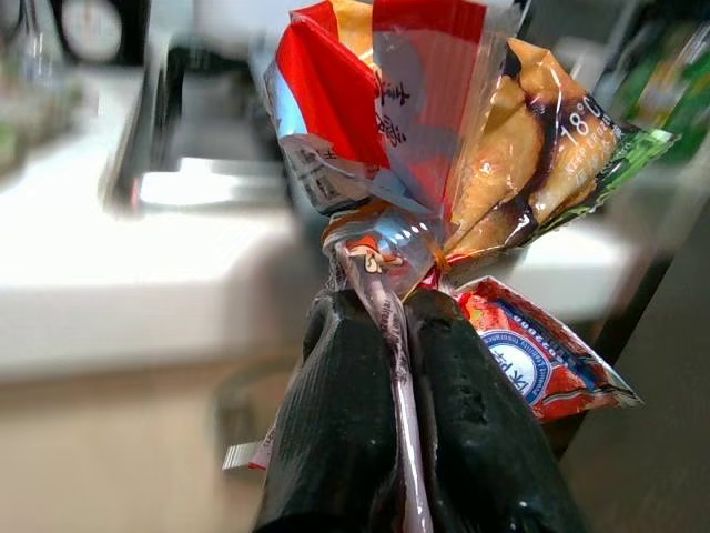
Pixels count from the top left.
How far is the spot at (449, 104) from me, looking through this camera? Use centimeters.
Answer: ~8.1 centimeters
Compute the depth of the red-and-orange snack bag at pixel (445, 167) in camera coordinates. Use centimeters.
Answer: ~8.8 centimeters
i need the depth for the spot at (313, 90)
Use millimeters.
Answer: ~102 millimeters
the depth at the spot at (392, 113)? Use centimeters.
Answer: ~9.0 centimeters
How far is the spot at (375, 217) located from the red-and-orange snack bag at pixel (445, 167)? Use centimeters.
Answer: ~2.1 centimeters
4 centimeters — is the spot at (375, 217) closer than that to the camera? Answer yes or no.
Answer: no
